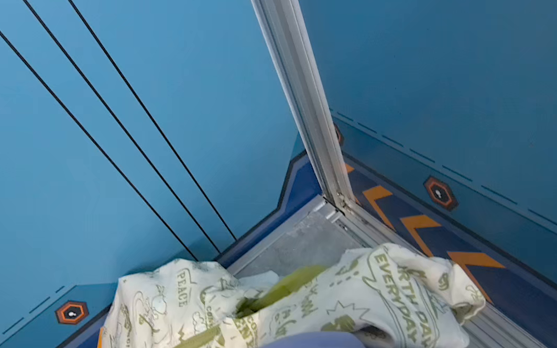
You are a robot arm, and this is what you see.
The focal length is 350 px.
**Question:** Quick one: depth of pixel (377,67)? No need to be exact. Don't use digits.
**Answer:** Thirty-nine centimetres

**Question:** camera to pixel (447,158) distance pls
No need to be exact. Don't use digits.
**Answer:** Thirty-eight centimetres

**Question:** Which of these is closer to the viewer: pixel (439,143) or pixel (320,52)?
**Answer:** Pixel (439,143)

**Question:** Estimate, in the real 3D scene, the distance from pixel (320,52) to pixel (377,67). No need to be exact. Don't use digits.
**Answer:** Ten centimetres

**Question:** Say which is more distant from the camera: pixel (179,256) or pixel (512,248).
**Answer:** Pixel (179,256)

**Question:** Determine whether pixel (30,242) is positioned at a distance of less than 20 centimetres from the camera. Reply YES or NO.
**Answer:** NO

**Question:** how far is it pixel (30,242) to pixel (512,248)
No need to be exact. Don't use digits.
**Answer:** Fifty-six centimetres

